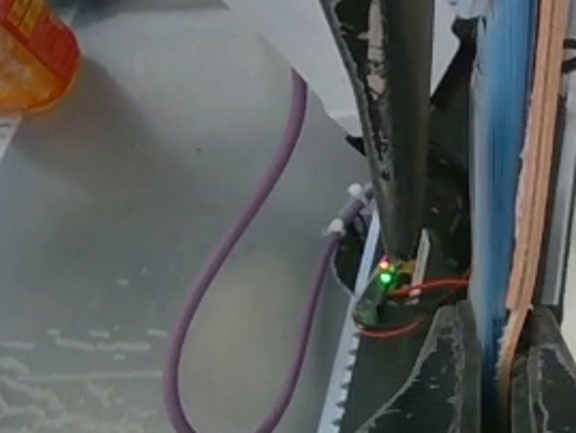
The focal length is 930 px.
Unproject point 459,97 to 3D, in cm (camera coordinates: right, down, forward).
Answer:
(7.8, -5.4, 41.5)

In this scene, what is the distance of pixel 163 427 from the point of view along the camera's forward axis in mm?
579

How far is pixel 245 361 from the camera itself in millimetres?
576

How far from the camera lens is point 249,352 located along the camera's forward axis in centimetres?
57.8

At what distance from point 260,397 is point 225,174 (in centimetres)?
17.9

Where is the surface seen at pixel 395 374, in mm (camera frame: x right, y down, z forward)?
(61, 88, 520)

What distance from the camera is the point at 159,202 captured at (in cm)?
68.8

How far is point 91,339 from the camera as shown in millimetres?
645

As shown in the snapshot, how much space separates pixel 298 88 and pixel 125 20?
227mm

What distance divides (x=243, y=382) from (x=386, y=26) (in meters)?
0.438

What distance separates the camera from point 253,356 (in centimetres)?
57.6

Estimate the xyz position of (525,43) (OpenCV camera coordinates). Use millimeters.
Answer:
(33, -24, 127)

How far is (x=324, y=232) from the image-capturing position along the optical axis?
0.601 meters

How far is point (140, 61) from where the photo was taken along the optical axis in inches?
30.98

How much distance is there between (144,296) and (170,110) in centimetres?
16.2

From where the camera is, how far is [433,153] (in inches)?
16.15
